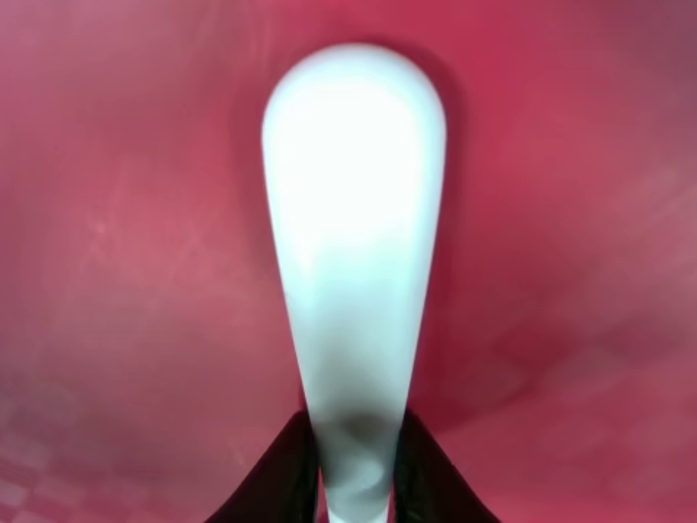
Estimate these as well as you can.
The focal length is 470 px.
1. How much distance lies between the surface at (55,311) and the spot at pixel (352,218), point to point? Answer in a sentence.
Measured in 3D, the distance from the surface at (55,311) to the spot at pixel (352,218) is 61 mm.
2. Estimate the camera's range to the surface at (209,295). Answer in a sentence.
The range from the camera to the surface at (209,295) is 82 mm.
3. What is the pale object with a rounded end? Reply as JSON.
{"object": "smooth, tapered utensil handle or similar item", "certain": false}
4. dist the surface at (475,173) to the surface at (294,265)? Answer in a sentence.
As the crow flies, the surface at (475,173) to the surface at (294,265) is 29 mm.
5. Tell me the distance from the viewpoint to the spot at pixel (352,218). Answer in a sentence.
The photo places the spot at pixel (352,218) at a depth of 65 mm.
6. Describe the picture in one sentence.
A smooth white object with a rounded, wider end lies on a red surface, with dark gripper tips at its narrower part.
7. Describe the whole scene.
A close-up view shows a glossy red surface with a faint checked pattern in places. A pale, tapered object with a rounded end lies along the middle, brightly lit at its wide end. Two dark gripper tips reach in from the bottom on either side of its narrow part.
